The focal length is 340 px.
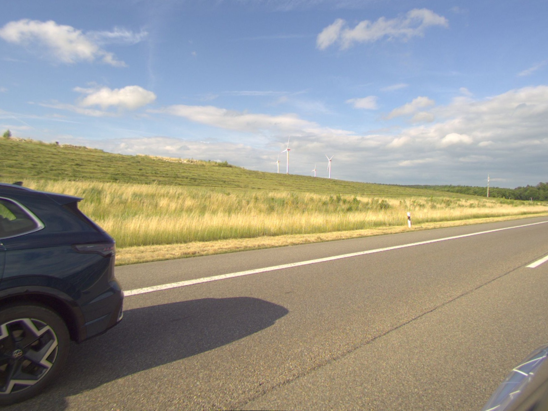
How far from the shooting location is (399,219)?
25903 mm

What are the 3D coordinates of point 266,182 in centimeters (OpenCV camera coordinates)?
(-142, -392, 6134)

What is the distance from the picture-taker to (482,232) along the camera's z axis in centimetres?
1780

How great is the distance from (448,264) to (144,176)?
41.7m

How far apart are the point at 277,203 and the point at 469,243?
24.9 meters

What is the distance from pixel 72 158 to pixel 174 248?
45902 millimetres

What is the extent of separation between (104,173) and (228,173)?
28279 millimetres

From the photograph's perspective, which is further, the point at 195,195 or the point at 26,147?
the point at 26,147

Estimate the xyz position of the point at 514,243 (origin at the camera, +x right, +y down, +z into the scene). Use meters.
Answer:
(8.84, 1.34, 13.22)

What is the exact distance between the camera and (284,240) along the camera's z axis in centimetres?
1313

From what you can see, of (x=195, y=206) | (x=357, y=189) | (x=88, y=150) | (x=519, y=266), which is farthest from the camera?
(x=357, y=189)

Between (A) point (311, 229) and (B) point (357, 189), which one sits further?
(B) point (357, 189)

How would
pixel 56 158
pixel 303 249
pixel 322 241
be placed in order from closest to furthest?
pixel 303 249 < pixel 322 241 < pixel 56 158

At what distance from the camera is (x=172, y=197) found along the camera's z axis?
30.1 meters

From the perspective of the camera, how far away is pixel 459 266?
824cm

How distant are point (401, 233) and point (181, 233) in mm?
11039

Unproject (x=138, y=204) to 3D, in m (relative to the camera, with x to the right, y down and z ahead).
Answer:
(-10.02, -0.02, 24.55)

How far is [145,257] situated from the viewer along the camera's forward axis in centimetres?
917

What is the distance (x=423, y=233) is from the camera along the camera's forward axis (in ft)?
57.2

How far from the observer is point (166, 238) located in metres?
12.7

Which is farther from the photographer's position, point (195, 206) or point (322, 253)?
point (195, 206)

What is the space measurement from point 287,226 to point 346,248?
22.4ft

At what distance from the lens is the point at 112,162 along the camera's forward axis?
5196 cm
